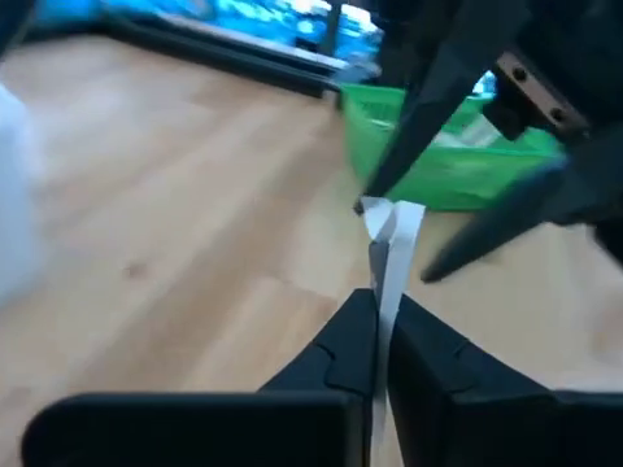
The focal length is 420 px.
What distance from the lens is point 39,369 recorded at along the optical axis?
6.69 inches

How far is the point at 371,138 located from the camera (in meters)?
0.30

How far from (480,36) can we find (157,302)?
0.579ft

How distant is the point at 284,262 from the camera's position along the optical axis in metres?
0.24

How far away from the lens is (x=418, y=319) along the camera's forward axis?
8.4cm

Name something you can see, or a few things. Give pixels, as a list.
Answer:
- thin white packet [392, 247]

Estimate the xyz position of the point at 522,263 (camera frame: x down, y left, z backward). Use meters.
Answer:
(0.021, -0.147, -0.281)

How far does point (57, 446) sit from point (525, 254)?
308 millimetres

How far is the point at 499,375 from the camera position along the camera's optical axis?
2.40 inches

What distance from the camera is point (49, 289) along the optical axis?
20.3 cm

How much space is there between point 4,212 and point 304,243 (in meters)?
0.15

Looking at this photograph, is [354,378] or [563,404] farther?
[354,378]

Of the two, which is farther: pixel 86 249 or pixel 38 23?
pixel 38 23

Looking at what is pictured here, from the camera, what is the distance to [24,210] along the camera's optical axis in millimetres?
186

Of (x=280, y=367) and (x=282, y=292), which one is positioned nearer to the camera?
(x=280, y=367)

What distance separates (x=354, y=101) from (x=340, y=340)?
11.31 inches

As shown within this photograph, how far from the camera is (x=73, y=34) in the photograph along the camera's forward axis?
0.52m

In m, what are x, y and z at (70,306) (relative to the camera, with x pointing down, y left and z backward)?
(0.033, 0.108, -0.197)
